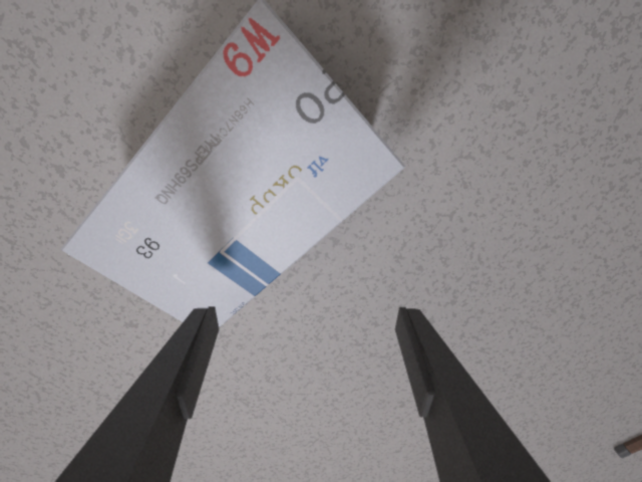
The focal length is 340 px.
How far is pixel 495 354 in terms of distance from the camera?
0.245 metres

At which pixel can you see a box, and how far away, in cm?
[236, 178], 10.8 cm

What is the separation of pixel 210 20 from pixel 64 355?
0.720 feet

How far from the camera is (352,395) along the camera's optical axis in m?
0.258

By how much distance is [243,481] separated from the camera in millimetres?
310

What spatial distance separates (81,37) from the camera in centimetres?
13.4

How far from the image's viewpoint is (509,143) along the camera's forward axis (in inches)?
6.57

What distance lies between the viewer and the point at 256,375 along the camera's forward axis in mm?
239

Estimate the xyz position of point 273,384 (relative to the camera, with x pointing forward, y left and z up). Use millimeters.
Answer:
(245, 35, -104)

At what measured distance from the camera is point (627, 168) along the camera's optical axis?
0.584 ft

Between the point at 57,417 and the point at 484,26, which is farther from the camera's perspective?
the point at 57,417

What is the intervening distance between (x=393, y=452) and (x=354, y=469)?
0.042m

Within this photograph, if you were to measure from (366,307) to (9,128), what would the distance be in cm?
20.1

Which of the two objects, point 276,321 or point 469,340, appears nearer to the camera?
point 276,321

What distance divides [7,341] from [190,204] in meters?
0.195

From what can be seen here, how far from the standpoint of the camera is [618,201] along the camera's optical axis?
18.8 centimetres

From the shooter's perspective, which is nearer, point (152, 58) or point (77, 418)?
point (152, 58)

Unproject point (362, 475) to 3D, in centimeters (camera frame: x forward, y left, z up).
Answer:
(31.9, -3.9, -22.1)
